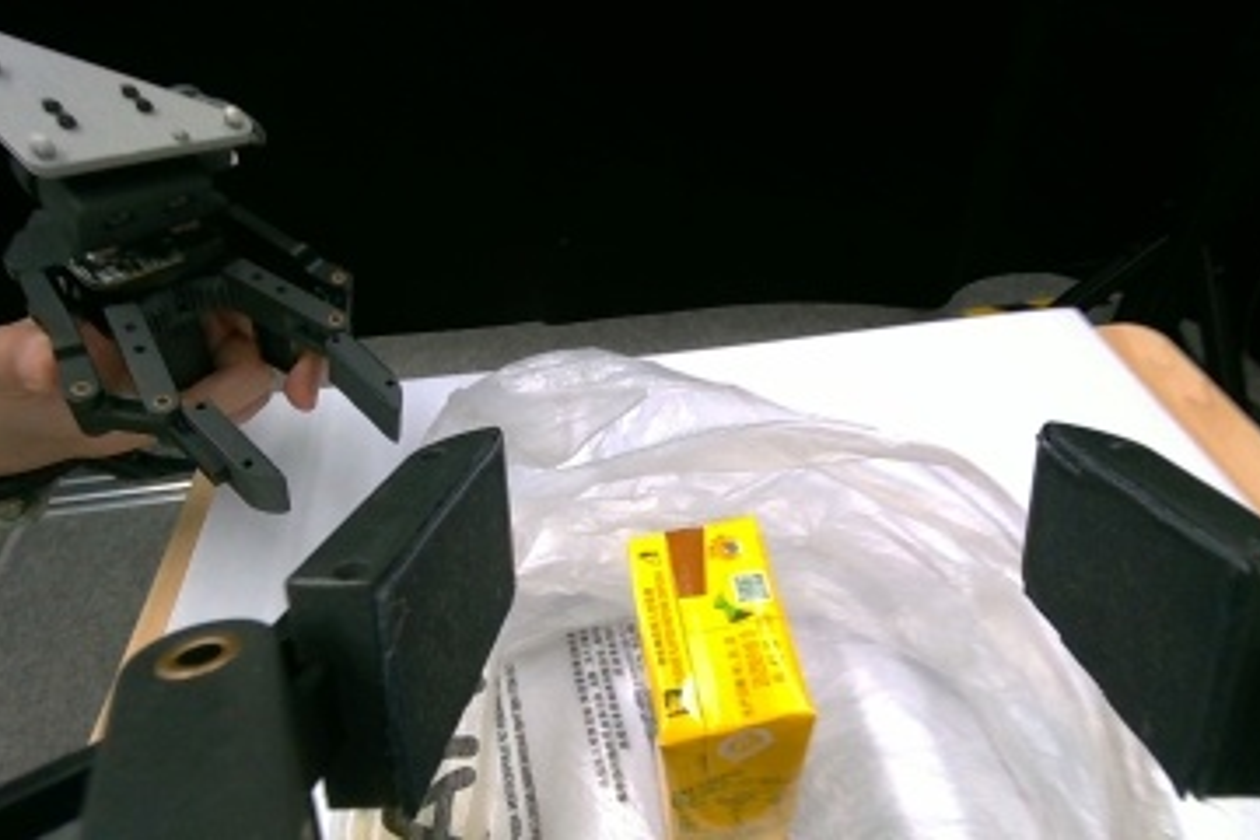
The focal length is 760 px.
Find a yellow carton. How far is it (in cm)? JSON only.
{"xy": [719, 691], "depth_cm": 19.0}
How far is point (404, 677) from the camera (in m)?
0.066
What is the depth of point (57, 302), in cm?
24.6
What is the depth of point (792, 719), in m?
0.187
